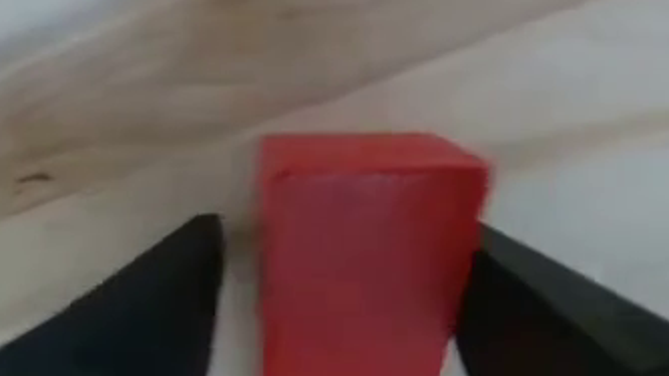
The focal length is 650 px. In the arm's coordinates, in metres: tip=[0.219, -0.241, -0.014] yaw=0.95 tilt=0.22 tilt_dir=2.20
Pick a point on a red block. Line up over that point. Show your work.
Red block: at (364, 272)
Spot straight below the gripper: (336, 245)
Gap right in the picture ≈ 0.000 m
Gap up in the picture ≈ 0.003 m
Picture right, in the arm's axes = (cos(yaw), sin(yaw)) = (cos(0.95), sin(0.95)) = (0.582, 0.813)
Picture up, in the arm's axes = (-sin(yaw), cos(yaw)) = (-0.813, 0.582)
Move = gap right × picture right + gap up × picture up = 0.000 × (0.582, 0.813) + 0.003 × (-0.813, 0.582) = (-0.002, 0.002) m
New position = tip + move = (0.219, -0.241) + (-0.002, 0.002) = (0.217, -0.239) m
Distance to move = √((-0.002)² + 0.002²) = 0.003 m
Lined up to begin with (within 0.02 m)? 0.003 < 0.02, so yes
